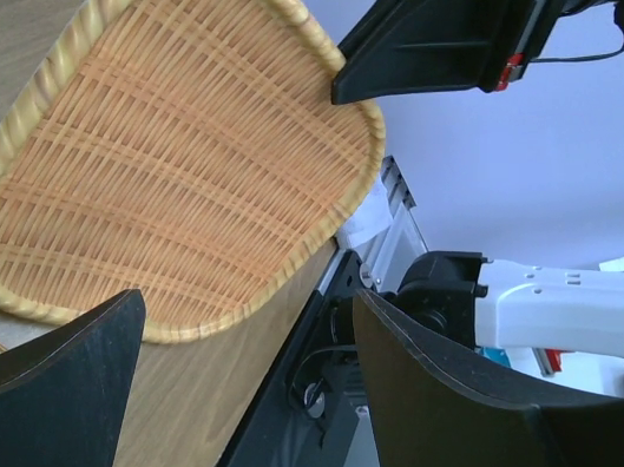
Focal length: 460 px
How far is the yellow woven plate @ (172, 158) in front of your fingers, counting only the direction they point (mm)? Roughly 106 millimeters ahead of the tips.
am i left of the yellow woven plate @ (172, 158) No.
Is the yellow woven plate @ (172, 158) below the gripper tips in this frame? No.
